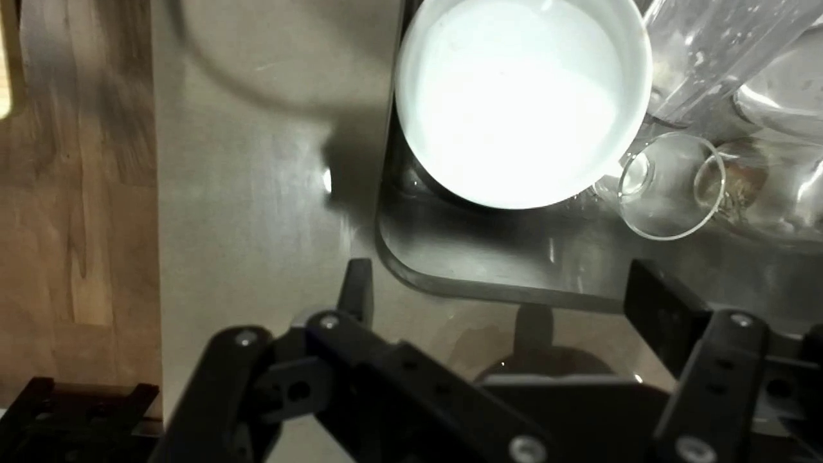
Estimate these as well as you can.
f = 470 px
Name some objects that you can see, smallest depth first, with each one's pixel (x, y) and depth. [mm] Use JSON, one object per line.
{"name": "clear drinking glass", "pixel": [703, 51], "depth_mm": 294}
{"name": "white bowl", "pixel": [505, 104], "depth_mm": 312}
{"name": "metal tray", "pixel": [575, 253], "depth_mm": 332}
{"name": "clear drinking glass", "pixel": [786, 96], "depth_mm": 334}
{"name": "clear drinking glass", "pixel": [773, 194], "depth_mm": 376}
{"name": "clear drinking glass", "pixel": [667, 186], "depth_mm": 397}

